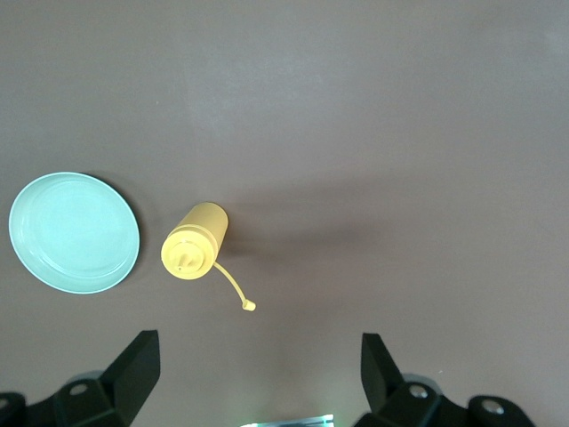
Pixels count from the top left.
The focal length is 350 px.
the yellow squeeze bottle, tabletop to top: 17.4 cm
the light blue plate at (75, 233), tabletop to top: 2.2 cm
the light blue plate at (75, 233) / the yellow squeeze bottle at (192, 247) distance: 28.3 cm
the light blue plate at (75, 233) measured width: 19.8 cm
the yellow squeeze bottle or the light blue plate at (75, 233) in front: the yellow squeeze bottle
